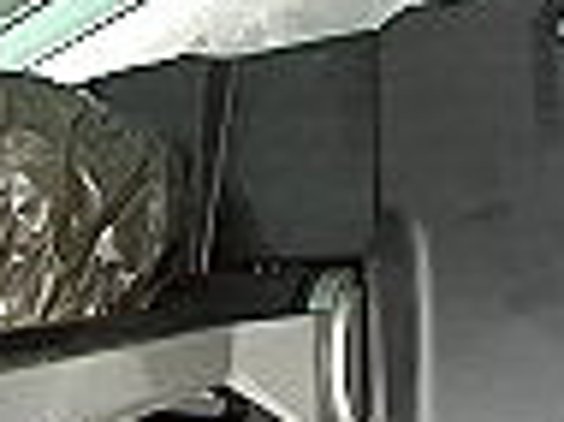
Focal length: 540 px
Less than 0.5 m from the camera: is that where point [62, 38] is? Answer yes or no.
no

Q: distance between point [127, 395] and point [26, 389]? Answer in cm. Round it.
4 cm

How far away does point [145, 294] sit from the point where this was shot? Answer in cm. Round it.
39 cm

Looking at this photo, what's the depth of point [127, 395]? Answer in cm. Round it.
22 cm

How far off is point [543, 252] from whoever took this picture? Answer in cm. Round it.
38 cm

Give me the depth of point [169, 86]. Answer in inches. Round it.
22 in

